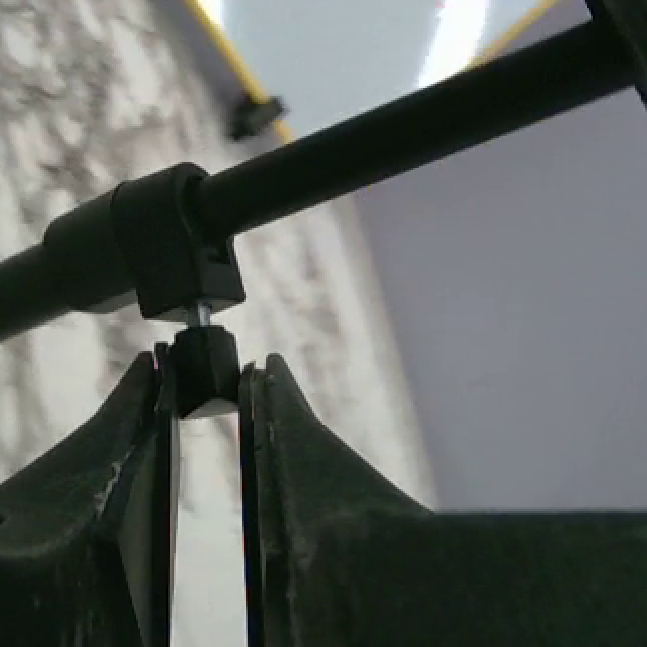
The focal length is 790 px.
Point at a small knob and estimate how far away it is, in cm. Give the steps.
Pixel: (199, 369)
Endpoints: (197, 325), (213, 414)
Span in the image = sqrt((213 - 197)^2 + (414 - 325)^2) = 90 px
True span: about 1.6 cm
Depth = focal length * true span / span in the image = 790 * 1.6 / 90 = 14.0 cm
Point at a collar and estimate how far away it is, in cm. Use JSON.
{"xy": [165, 243], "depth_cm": 13.3}
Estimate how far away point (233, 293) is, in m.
0.140
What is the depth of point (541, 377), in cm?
59.1
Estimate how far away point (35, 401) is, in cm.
29.4
